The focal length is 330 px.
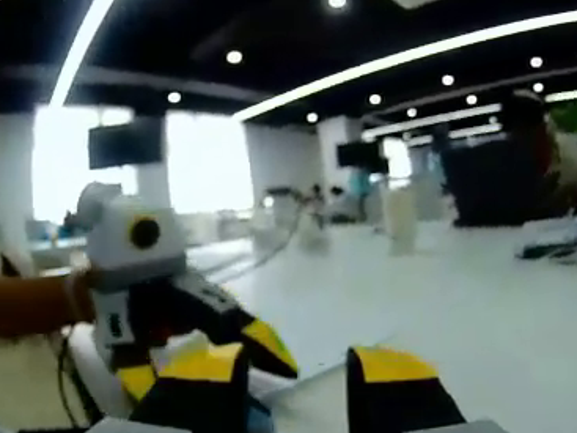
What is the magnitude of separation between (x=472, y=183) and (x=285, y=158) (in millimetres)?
5685

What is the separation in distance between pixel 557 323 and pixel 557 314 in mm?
21

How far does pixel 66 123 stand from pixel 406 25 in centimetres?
476.9

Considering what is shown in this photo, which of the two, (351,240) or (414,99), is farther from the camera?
(414,99)

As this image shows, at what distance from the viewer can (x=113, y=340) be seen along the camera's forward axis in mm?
182

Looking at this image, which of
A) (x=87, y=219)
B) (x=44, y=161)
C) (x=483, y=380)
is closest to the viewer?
(x=483, y=380)

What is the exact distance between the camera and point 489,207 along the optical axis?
80.0 centimetres

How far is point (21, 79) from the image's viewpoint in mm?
2960

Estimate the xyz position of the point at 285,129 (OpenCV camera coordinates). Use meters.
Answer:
(-0.062, -1.712, 6.469)

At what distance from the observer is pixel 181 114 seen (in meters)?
5.160

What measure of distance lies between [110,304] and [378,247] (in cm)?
66.2

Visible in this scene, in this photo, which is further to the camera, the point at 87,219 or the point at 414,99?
the point at 414,99

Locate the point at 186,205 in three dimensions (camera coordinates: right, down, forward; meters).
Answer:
(-1.580, -0.161, 5.010)

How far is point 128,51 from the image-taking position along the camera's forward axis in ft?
11.632

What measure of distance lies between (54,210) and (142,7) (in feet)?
9.150

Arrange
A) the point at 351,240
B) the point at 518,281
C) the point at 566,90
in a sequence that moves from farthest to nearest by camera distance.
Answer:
the point at 566,90
the point at 351,240
the point at 518,281

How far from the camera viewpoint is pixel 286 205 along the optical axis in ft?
3.262

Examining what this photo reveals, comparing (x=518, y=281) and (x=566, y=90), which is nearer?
(x=518, y=281)

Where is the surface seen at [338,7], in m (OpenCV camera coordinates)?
(0.538, -2.230, 3.044)

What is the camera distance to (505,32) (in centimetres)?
310.5

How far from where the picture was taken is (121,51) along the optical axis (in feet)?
11.520

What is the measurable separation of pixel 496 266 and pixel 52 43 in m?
4.305

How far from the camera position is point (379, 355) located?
0.097 m
